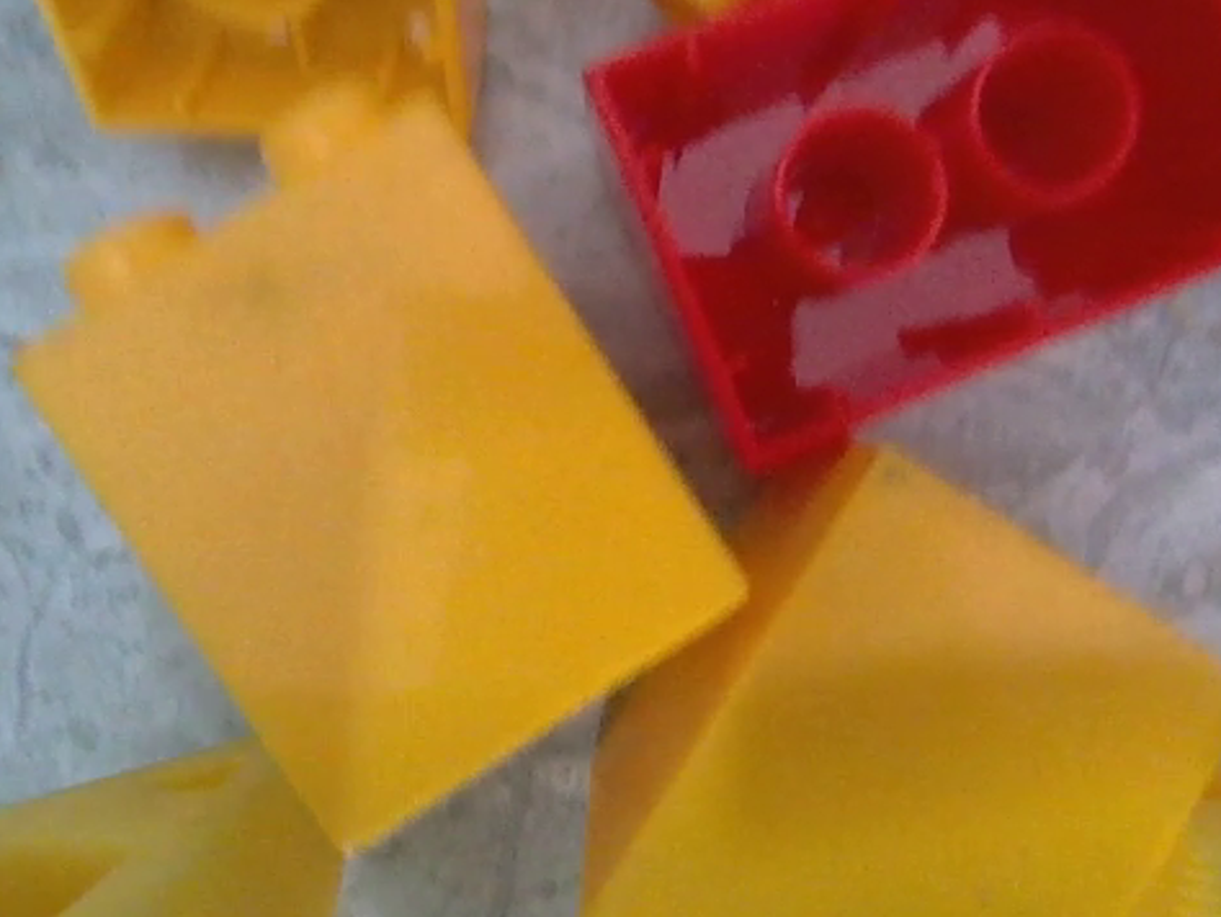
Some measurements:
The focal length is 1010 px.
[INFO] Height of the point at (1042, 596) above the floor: 3 cm
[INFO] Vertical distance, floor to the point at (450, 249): 3 cm
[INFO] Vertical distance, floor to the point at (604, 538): 3 cm
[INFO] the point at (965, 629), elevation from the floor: 3 cm
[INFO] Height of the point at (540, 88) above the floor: 0 cm
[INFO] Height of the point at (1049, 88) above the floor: 2 cm
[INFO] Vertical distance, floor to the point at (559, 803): 0 cm
